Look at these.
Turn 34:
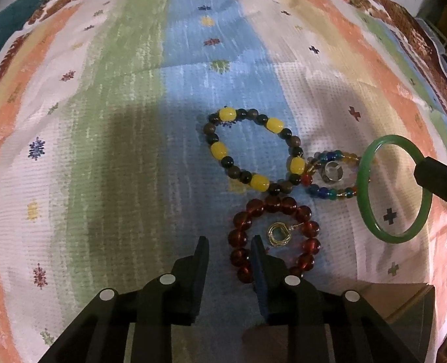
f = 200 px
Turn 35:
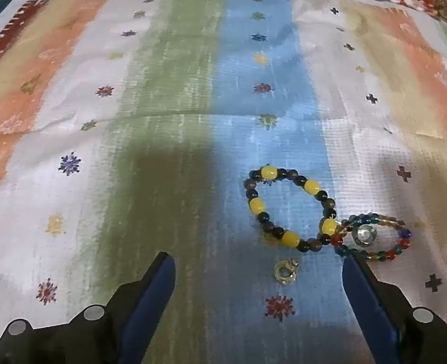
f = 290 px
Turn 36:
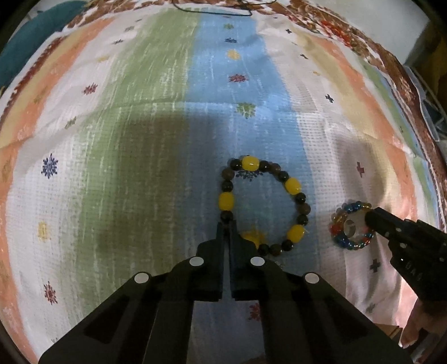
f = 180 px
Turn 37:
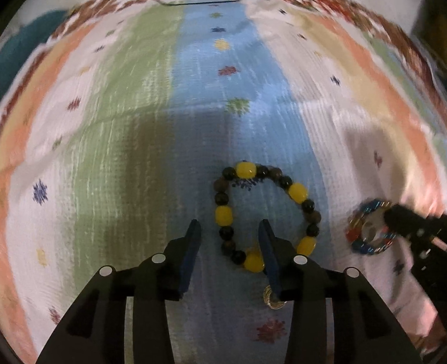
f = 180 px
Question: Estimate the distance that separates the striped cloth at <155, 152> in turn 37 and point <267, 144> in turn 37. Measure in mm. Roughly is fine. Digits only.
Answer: 85

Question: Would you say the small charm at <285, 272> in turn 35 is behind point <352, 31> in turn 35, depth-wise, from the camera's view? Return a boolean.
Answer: false

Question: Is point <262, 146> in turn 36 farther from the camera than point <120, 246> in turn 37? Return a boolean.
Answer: true

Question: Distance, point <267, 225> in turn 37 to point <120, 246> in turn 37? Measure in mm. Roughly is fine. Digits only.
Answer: 98

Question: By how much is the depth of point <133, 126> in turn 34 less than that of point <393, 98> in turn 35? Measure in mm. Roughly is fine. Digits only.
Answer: 163

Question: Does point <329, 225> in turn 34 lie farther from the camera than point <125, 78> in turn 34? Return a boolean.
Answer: false

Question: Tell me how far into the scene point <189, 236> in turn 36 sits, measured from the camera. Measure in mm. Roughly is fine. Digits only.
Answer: 116

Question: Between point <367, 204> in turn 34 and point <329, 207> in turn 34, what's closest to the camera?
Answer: point <367, 204> in turn 34

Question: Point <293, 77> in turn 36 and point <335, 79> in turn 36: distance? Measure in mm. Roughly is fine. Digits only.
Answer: 114

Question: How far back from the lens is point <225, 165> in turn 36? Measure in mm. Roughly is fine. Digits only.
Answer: 138

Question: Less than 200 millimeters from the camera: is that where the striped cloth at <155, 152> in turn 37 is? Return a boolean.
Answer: true

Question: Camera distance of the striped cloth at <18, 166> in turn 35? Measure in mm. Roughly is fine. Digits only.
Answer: 248

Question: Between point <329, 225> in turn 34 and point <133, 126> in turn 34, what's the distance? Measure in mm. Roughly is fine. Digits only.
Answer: 180

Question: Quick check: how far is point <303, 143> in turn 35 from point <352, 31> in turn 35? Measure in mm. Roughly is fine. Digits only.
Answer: 280

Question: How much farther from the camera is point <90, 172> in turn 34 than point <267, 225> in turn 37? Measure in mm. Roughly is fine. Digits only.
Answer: 31

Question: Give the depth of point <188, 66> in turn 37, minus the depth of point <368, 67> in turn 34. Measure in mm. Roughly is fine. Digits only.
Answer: -60

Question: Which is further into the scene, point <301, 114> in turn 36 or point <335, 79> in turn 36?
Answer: point <335, 79> in turn 36

